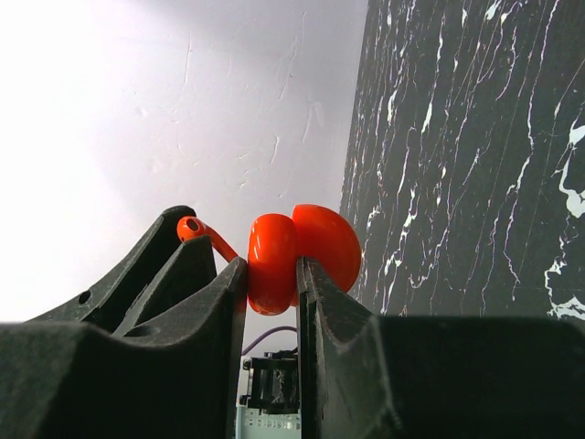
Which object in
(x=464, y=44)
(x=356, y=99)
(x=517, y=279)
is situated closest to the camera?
(x=517, y=279)

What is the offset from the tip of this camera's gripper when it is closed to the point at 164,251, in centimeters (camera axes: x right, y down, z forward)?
(-5.6, -0.3, 2.9)

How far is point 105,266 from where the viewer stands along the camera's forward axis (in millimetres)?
808

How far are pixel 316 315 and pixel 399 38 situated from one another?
434 millimetres

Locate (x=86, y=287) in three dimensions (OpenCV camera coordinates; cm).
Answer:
(-48.0, 15.0, 82.7)

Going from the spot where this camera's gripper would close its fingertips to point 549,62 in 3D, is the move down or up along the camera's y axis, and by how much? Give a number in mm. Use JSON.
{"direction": "up", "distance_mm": 95}

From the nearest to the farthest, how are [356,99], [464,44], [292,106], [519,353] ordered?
[519,353], [464,44], [356,99], [292,106]

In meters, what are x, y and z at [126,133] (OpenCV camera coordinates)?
(-0.335, -0.180, 0.718)

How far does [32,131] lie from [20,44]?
15.7cm

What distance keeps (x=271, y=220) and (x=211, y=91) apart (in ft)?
2.055

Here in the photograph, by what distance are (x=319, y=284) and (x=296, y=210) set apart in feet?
0.187

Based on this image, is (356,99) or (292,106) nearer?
(356,99)

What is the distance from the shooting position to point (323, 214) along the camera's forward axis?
0.156m

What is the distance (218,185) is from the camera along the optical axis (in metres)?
0.754

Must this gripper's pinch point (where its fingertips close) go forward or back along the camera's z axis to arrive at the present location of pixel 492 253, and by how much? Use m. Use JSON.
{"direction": "forward", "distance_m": 0.057}

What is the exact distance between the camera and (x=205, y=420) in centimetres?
7.1

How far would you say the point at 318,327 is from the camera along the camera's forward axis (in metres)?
0.078

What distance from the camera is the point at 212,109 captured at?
0.706 metres

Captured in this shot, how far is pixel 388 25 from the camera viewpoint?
1.584 feet

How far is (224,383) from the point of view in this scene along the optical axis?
0.085 m

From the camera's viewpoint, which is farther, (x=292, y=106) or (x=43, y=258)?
(x=43, y=258)

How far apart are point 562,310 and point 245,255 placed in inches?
27.10

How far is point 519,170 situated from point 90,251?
0.835 metres

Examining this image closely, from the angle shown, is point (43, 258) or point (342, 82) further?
point (43, 258)

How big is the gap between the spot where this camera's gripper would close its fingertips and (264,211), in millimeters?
625

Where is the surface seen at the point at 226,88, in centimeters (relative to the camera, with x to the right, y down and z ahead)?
(-13.0, -26.0, 69.4)

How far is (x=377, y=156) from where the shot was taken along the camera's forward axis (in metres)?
0.473
